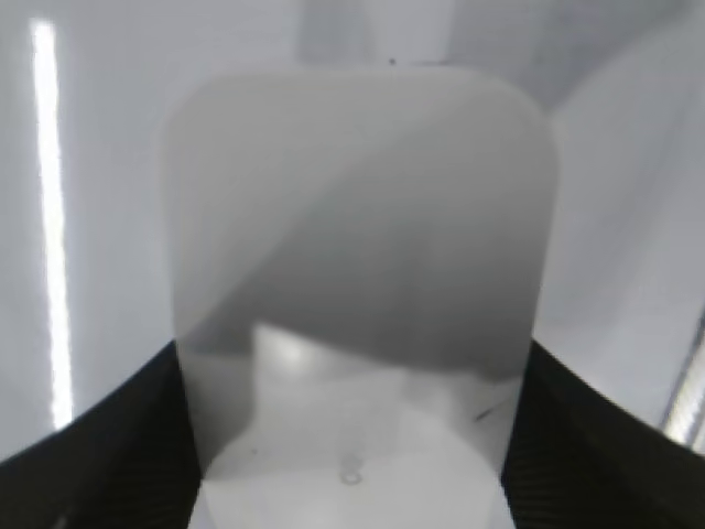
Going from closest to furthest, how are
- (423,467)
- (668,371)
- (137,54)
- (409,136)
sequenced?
(409,136) → (423,467) → (137,54) → (668,371)

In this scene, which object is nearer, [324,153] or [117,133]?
[324,153]

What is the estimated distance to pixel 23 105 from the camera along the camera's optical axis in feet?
0.593

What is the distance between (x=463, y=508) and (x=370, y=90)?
0.270 ft

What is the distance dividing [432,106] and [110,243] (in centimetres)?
15.4

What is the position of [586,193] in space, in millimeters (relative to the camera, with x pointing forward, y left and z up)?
(176, -75, 16)

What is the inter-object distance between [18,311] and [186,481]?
6.07 inches

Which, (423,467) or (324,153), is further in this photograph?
(423,467)

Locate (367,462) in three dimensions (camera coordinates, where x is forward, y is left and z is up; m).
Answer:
(0.103, -0.002, -0.041)

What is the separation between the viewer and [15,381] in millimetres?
226

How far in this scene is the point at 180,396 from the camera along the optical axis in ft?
0.318

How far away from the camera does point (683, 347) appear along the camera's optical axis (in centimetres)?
19.3

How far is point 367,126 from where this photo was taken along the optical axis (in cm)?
8.2

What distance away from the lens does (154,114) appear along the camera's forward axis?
17.8 centimetres

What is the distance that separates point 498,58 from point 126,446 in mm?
142

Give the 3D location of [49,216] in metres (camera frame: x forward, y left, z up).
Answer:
(0.195, 0.110, 0.010)

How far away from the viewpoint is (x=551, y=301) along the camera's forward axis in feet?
0.626

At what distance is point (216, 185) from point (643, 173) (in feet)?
0.469

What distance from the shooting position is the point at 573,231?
0.593 feet

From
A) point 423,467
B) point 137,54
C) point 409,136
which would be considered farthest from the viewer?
point 137,54

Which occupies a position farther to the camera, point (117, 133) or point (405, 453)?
point (117, 133)

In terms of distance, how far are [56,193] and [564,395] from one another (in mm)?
179

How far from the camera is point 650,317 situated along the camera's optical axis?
190mm
